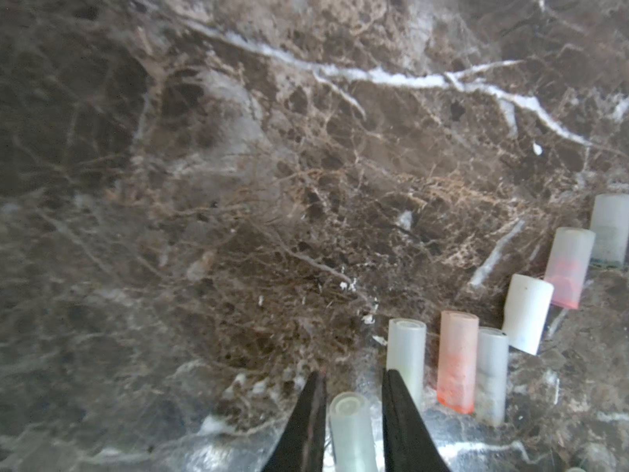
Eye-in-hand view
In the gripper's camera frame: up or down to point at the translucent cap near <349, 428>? Down
